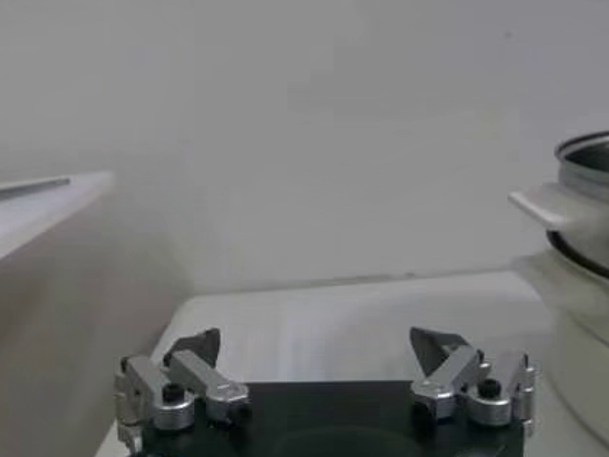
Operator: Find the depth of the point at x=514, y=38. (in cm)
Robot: 61
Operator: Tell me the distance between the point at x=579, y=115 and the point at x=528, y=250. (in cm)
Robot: 20
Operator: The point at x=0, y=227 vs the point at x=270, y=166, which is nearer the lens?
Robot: point at x=0, y=227
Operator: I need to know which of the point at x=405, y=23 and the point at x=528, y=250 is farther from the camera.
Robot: point at x=528, y=250
